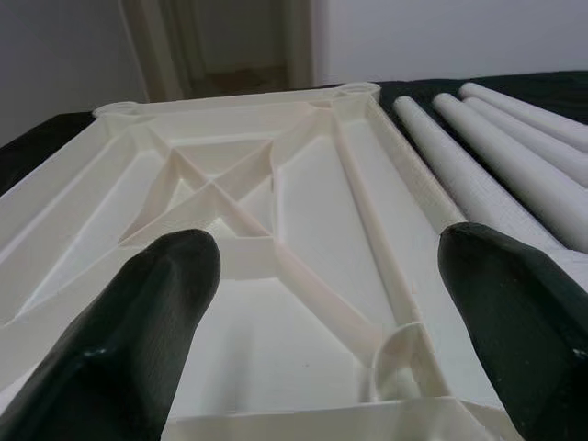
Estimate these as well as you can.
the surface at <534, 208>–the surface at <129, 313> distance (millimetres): 247
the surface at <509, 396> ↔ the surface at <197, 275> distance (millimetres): 69
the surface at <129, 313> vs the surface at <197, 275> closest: surface at <129, 313>
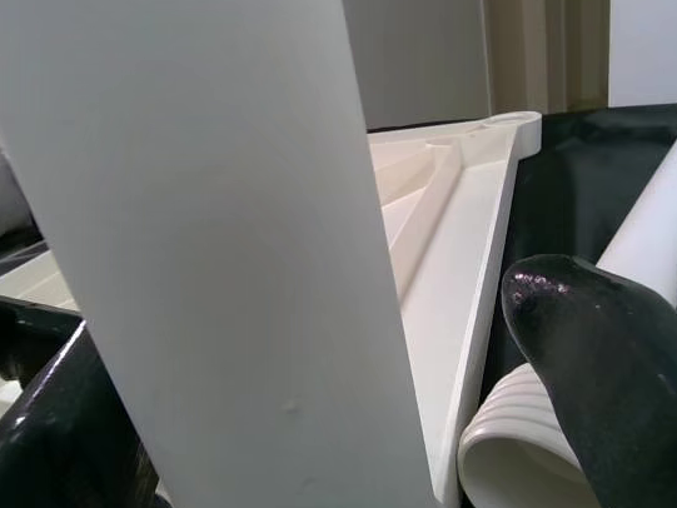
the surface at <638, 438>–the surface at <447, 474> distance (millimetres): 92
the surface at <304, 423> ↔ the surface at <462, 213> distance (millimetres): 350
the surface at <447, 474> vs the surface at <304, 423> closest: surface at <304, 423>
